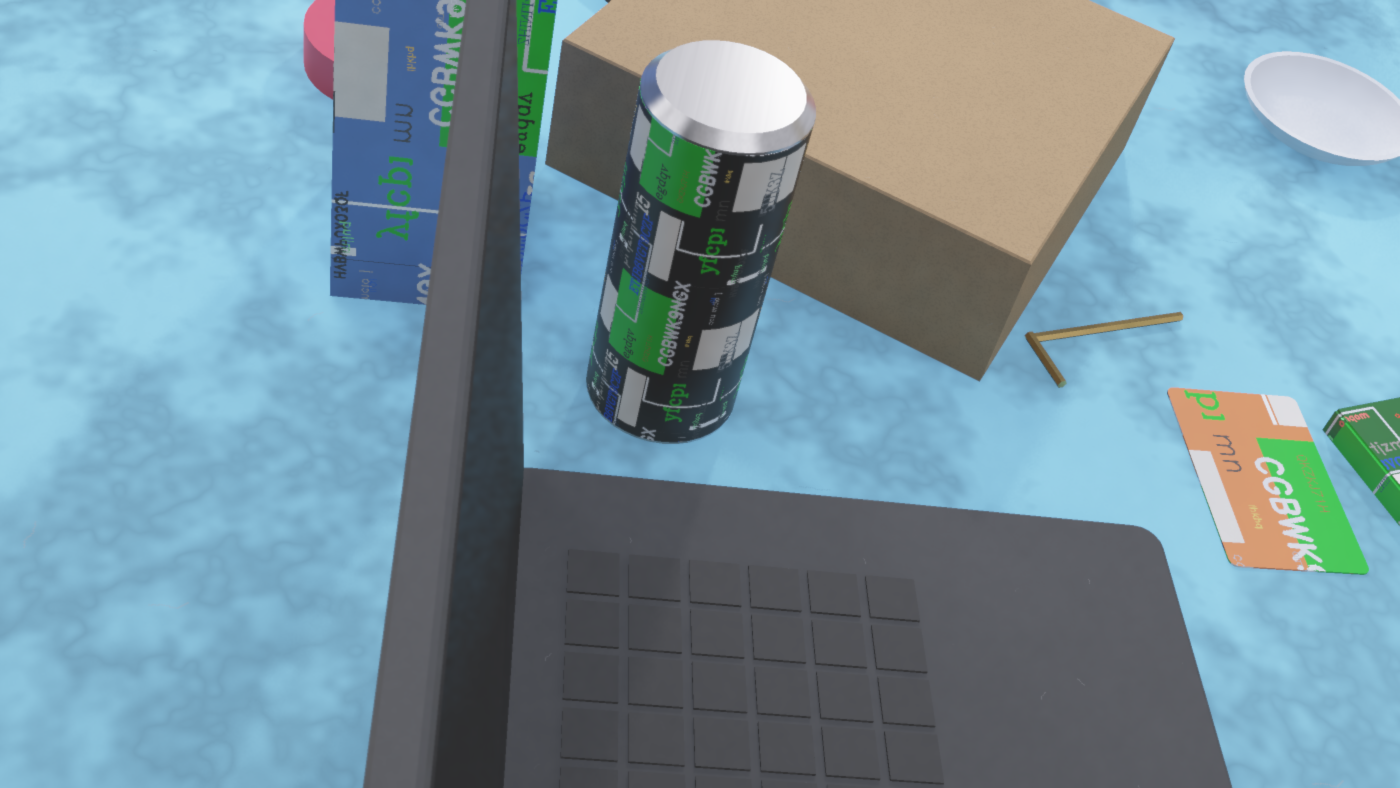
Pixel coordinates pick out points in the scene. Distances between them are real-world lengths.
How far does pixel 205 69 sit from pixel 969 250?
316mm

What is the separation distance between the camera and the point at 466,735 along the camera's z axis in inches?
11.09

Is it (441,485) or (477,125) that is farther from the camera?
(477,125)

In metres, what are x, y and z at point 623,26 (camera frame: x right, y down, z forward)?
(-0.029, -0.141, 0.611)

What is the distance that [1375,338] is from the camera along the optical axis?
661mm

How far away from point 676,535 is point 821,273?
0.470 ft

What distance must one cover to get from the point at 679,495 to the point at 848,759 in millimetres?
105

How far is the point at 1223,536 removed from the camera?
0.566 m

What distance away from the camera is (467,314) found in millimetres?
273

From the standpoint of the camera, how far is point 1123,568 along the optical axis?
532mm

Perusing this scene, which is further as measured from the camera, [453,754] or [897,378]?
[897,378]

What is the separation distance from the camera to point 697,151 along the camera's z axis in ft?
1.496

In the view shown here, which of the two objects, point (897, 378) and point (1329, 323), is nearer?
point (897, 378)

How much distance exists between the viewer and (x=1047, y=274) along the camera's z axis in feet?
2.136

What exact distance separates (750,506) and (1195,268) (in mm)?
260

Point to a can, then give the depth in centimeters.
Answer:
(695, 236), 47.7 centimeters

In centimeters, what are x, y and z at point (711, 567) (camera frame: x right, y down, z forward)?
(0.4, 5.4, 50.0)

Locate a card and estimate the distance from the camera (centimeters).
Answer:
(1265,483), 58.8 centimeters

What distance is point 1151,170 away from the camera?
0.716 meters
